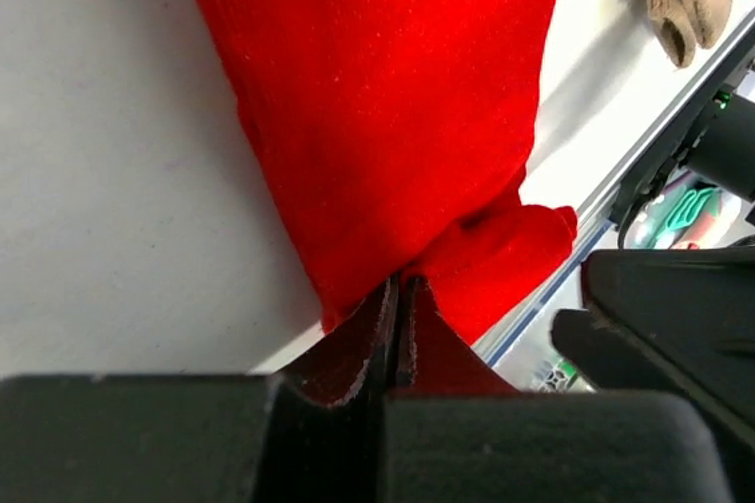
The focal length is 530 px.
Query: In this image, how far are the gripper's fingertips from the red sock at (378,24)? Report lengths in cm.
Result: Looks like 8.0 centimeters.
